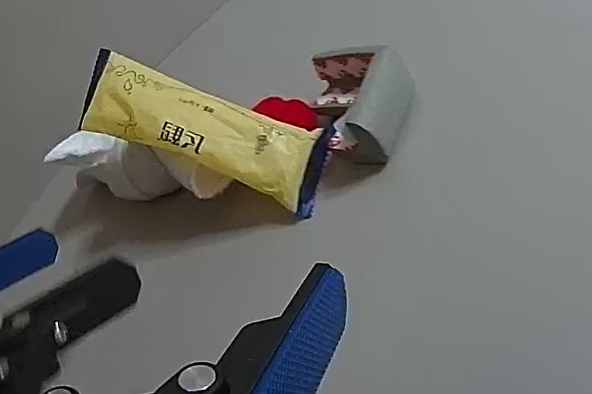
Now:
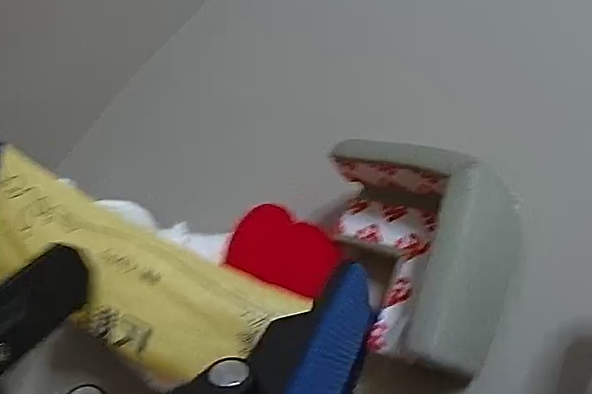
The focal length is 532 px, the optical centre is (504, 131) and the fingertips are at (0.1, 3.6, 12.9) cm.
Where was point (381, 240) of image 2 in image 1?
[339, 102]
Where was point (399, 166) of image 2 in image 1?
[348, 56]
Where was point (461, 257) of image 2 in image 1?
[376, 88]
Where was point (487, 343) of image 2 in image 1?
[394, 141]
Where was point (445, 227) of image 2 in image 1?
[368, 76]
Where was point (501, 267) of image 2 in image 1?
[401, 100]
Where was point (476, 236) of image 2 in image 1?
[386, 79]
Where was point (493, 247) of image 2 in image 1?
[396, 87]
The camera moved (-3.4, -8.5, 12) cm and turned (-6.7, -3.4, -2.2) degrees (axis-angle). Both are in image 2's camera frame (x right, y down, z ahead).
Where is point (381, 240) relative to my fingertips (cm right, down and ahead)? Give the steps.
Same point in image 1: (339, 102)
Lens distortion: small
Corrected for the turn = (339, 102) rotated by (6.7, 3.4, 2.2) degrees = (373, 34)
Disparity in y = 34 - 240 = -206 px
Pixels from centre = 34 - 131 = -97 px
Depth = (focal length * move down - pixels from centre * move ahead) / disparity = (532 * (-8.5) - (-97) * 12) / (-206) = (-4522 - (-1164)) / (-206) = -3358 / (-206) = 16.3 cm
Right of the camera ~ -3.9 cm
Down from the camera ~ 3.5 cm
From the fingertips = (right, down, depth) - fingertips = (-3.9, 3.5, 16.3) - (0.1, 3.6, 12.9) = (-4.0, -0.1, 3.4) cm
Between the fingers? no
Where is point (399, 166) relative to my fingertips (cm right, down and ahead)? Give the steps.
Same point in image 1: (348, 56)
Lens distortion: small
Corrected for the turn = (348, 56) rotated by (6.7, 3.4, 2.2) degrees = (383, -13)
Disparity in y = -13 - 166 = -179 px
Pixels from centre = -13 - 131 = -144 px
Depth = (focal length * move down - pixels from centre * move ahead) / disparity = (532 * (-8.5) - (-144) * 12) / (-179) = (-4522 - (-1728)) / (-179) = -2794 / (-179) = 15.6 cm
Right of the camera = (x - centre x) * depth / focal length = (399 - 504) * 15.6 / 532 = -3.1 cm
Down from the camera = (y - centre y) * depth / focal length = (166 - 131) * 15.6 / 532 = 1.0 cm
From the fingertips = (right, down, depth) - fingertips = (-3.1, 1.0, 15.6) - (0.1, 3.6, 12.9) = (-3.2, -2.6, 2.7) cm
Between the fingers? no
